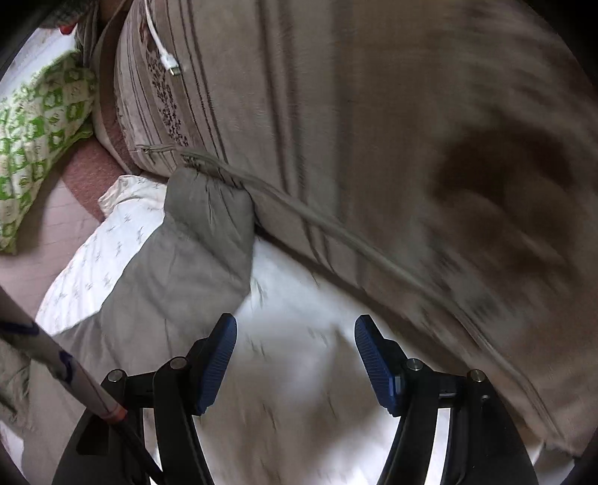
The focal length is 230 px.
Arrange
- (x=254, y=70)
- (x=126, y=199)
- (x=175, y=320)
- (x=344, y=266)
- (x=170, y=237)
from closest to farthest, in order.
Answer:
(x=254, y=70)
(x=344, y=266)
(x=175, y=320)
(x=170, y=237)
(x=126, y=199)

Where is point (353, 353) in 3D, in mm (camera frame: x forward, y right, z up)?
(143, 38, -76)

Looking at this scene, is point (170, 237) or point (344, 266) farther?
point (170, 237)

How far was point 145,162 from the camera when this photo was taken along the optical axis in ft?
0.98

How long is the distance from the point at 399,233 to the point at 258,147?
9.1cm

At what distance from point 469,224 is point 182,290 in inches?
8.82

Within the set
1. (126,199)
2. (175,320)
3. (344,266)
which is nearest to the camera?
(344,266)

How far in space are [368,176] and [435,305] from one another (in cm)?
7.8

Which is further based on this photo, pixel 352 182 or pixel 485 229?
pixel 352 182

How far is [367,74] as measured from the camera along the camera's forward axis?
6.0 centimetres

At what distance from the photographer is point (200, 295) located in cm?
19.1

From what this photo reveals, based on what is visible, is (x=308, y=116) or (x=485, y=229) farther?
(x=308, y=116)

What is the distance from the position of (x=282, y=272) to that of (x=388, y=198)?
119 millimetres

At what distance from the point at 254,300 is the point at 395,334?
11.3 cm

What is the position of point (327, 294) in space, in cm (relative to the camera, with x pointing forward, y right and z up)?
(17.3, 2.2, -4.0)

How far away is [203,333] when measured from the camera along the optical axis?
171 mm

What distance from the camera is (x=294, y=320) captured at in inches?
6.45

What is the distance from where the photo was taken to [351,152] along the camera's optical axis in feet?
0.29

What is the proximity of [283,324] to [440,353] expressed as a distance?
0.405ft

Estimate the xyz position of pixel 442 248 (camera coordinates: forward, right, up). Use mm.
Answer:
(84, 61, -2)

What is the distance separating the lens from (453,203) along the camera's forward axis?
6.9 centimetres

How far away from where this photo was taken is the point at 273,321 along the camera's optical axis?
16.6 cm

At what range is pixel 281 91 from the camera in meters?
0.09
